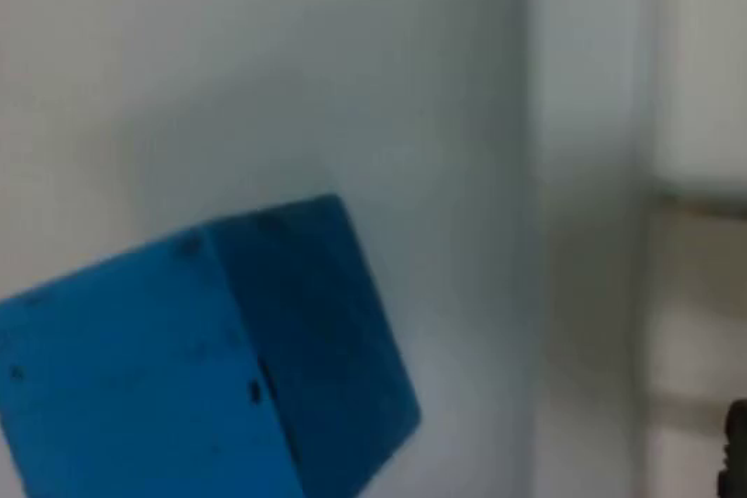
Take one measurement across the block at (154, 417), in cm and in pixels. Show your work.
Real size ≈ 7.0 cm
Endpoints: (17, 466), (391, 333)
Apparent size = √((391 - 17)² + (466 - 333)²) = 397 px
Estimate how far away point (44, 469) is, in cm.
14.2
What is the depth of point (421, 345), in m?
0.178
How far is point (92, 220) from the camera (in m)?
0.212
